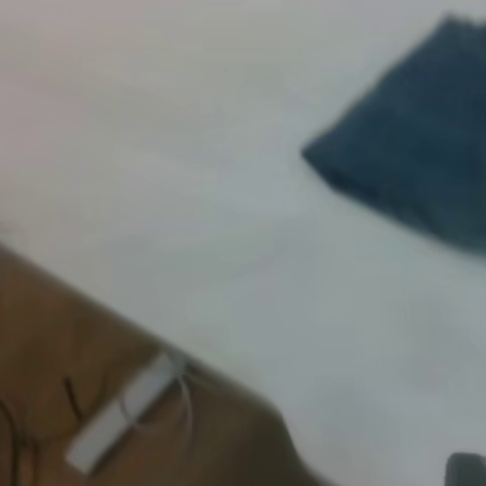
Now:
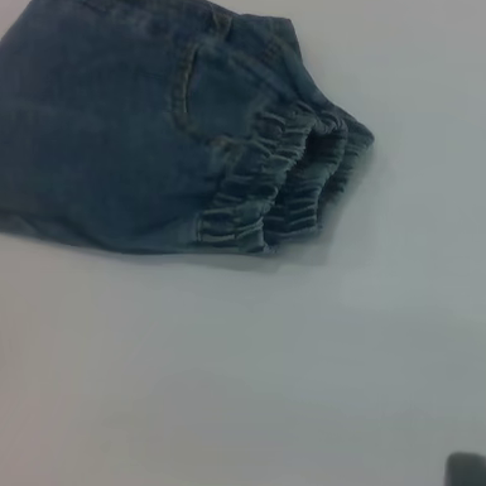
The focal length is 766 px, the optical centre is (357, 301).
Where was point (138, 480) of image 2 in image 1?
[426, 428]
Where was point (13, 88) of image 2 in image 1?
[407, 97]
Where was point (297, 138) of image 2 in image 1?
out of view
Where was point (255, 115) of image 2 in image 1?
out of view
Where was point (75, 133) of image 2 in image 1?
[446, 142]
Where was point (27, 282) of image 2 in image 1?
[379, 251]
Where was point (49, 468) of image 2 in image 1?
[363, 396]
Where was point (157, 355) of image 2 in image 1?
[464, 336]
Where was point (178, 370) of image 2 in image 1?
[478, 353]
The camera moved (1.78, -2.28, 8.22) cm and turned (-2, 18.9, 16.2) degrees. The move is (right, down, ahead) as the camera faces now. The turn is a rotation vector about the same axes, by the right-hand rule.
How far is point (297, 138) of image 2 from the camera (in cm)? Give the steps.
In image 1: out of view, so can't triangulate
Depth ≈ 49.2 cm
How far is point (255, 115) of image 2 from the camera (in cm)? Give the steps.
In image 1: out of view, so can't triangulate
Depth ≈ 51.1 cm
